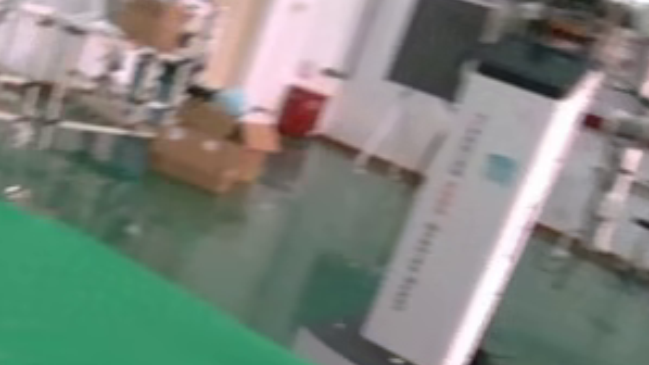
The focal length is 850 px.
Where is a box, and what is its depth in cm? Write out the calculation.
Position in the image: (148, 18)
Endpoints: (116, 13), (184, 30)
Size in pixels = √((184 − 116)² + (30 − 13)²) = 70 px
True size ≈ 41.2 cm
Depth = focal length × true size ÷ size in pixels = 850 × 41.2 ÷ 70 = 500.3 cm
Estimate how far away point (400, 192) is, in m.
6.09
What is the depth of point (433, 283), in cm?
242.9
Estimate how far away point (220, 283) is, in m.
3.58
